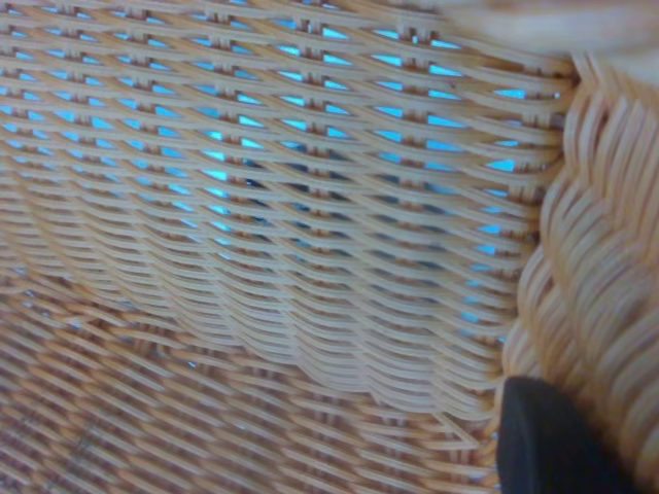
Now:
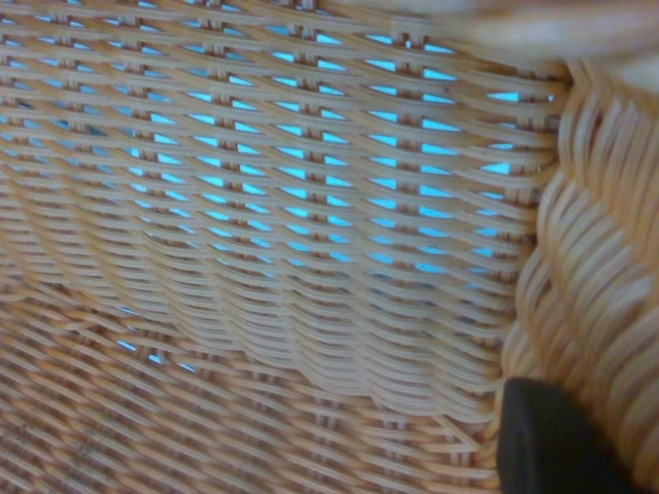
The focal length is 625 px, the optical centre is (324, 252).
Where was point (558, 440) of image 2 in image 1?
on the gripper
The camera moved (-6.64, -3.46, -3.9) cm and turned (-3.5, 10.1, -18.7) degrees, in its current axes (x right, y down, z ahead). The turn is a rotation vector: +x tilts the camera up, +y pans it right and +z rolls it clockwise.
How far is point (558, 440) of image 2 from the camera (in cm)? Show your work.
Same point in image 1: it moves with the camera, so can't triangulate
Estimated depth ~ 9.7 cm
